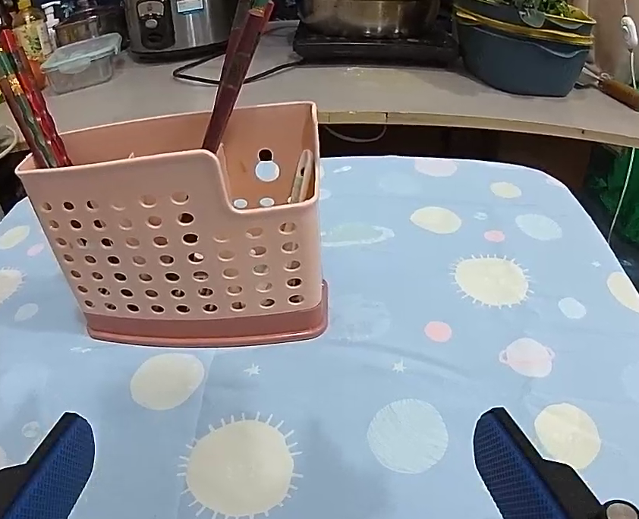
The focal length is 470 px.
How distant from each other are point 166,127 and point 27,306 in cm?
21.3

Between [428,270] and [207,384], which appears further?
[428,270]

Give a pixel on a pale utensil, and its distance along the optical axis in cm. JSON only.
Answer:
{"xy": [301, 176], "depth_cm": 29.8}

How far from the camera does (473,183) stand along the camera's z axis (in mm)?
484

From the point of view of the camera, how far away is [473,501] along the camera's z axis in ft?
0.71

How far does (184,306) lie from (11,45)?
0.23 metres

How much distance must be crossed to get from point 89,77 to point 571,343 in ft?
2.73

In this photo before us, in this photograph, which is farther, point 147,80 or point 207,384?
point 147,80

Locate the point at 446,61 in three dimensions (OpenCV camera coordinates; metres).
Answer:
(0.217, -0.334, 0.726)

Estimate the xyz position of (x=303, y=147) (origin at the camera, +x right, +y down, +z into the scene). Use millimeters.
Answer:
(-9, -71, 294)

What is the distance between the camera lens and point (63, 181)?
0.787 feet

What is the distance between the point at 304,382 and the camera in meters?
0.29

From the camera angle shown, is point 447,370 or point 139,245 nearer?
point 139,245

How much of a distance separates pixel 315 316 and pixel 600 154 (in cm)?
71.5

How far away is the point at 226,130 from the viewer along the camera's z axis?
0.29 m

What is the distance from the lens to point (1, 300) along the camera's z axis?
364 mm

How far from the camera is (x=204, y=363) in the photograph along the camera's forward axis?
0.30 meters

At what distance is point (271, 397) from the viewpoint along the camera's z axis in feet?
0.92
